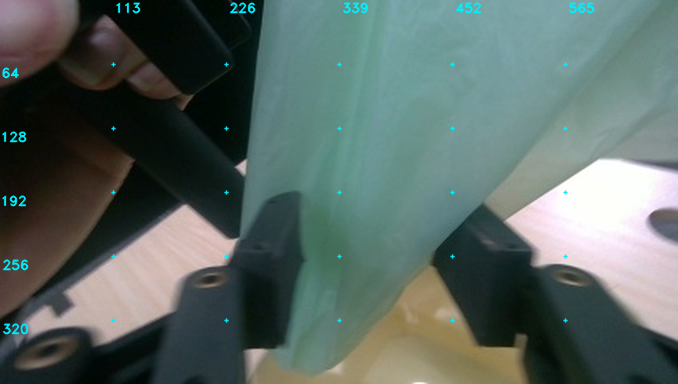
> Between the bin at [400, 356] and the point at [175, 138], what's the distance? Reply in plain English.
About 0.264 m, straight-line.
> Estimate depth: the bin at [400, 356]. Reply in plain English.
Around 0.301 m.
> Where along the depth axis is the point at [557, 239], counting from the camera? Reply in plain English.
Close to 0.356 m.
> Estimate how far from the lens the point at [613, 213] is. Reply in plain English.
Maybe 0.364 m.
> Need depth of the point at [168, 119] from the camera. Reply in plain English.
Roughly 0.127 m.
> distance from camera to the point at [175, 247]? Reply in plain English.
It's about 0.474 m away.
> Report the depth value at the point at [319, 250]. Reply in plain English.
It's about 0.096 m away.
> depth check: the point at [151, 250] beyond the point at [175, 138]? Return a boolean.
True
